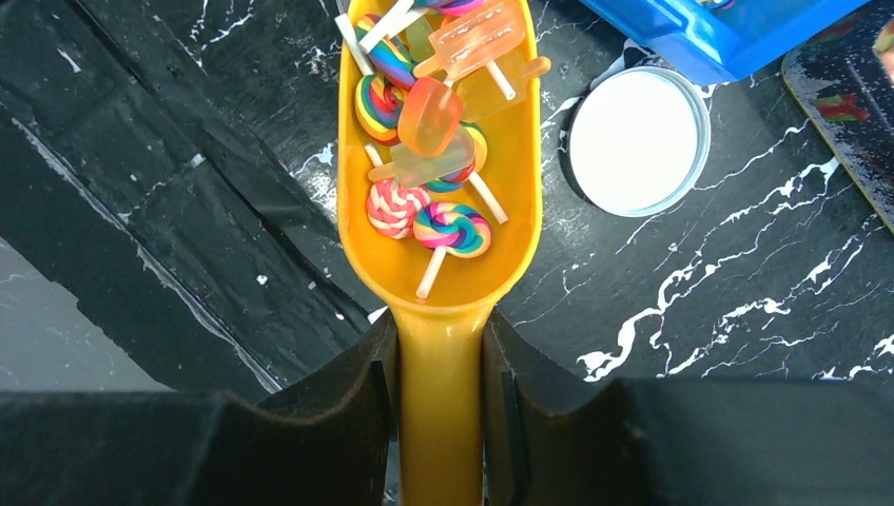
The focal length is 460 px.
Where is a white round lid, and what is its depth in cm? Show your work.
Pixel: (638, 131)
Edge pixels: (606, 80), (669, 206)
Size in pixels = √((669 − 606)² + (206 − 80)²) = 141 px
True size ≈ 8.4 cm
Distance from the camera = focal length × true size ÷ size in pixels = 460 × 8.4 ÷ 141 = 27.4 cm
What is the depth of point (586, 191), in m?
0.269
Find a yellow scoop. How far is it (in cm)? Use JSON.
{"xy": [442, 320], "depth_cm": 11.9}
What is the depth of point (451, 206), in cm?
15.2
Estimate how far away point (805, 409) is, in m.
0.032
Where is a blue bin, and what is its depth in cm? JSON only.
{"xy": [721, 42], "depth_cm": 21.0}
